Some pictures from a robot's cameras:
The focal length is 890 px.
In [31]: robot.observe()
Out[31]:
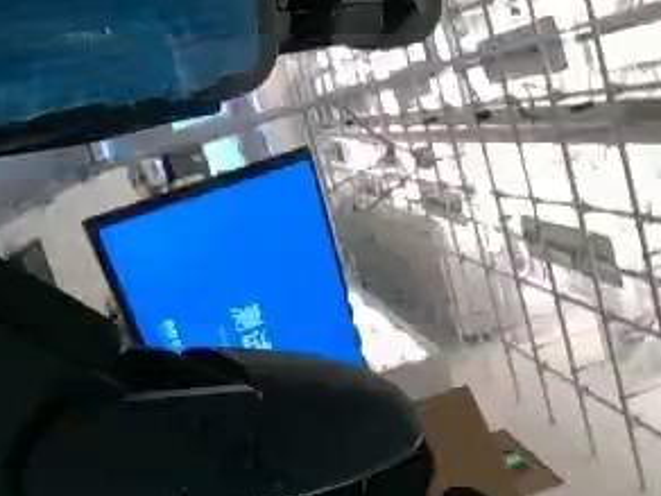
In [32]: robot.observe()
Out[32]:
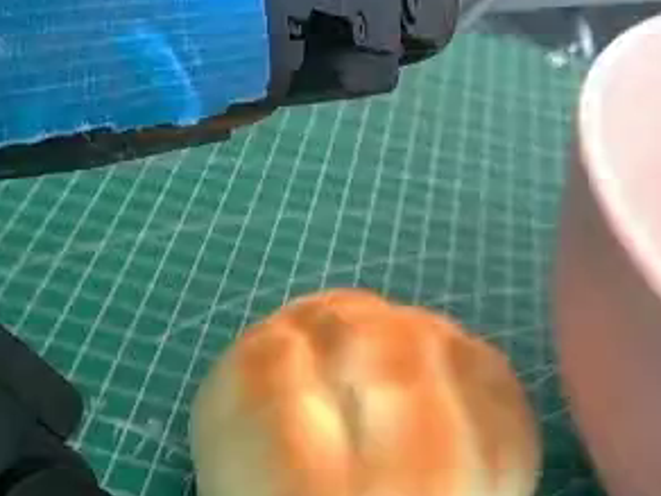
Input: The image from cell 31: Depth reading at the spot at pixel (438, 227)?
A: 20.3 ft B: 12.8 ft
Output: A
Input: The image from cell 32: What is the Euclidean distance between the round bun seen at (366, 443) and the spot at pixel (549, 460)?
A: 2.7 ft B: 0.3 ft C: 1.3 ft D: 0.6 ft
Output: B
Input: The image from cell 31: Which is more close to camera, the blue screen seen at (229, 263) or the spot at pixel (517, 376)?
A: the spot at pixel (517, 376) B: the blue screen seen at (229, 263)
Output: B
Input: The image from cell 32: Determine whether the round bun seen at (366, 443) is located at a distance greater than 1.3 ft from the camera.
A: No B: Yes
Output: A
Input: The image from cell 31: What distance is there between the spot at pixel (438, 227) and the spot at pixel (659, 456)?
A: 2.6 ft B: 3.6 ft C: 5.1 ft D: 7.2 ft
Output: D
